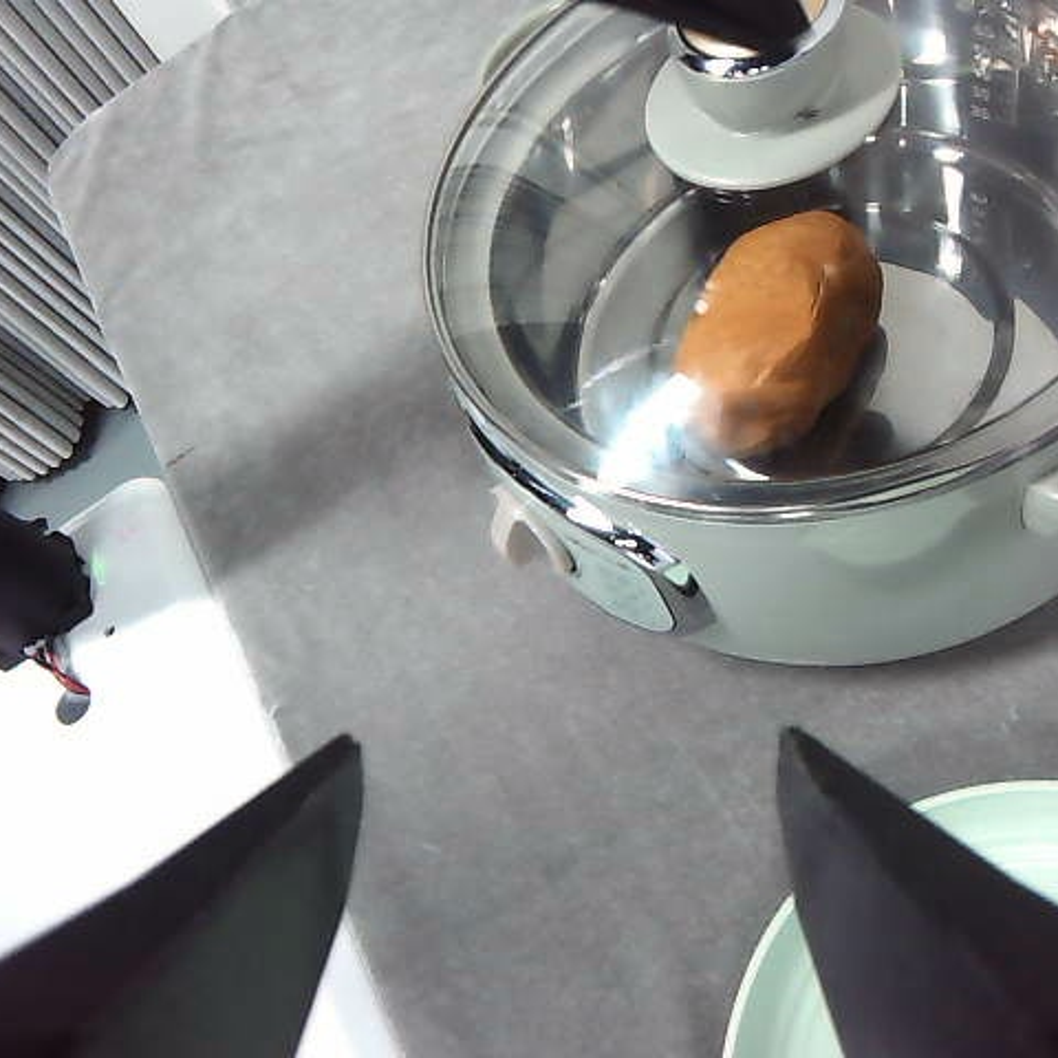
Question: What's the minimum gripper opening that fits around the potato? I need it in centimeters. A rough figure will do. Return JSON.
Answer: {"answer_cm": 6}

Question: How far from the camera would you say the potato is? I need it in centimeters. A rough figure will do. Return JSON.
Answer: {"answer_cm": 32}

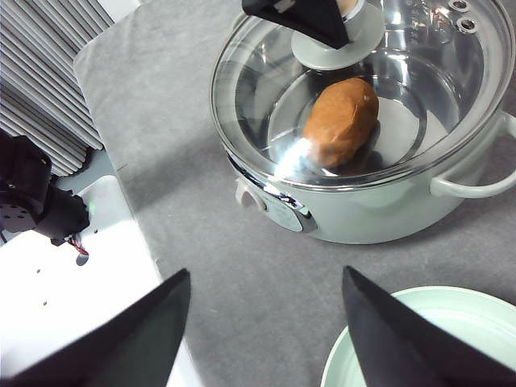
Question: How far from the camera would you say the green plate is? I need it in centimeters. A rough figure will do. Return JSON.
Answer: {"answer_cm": 31}

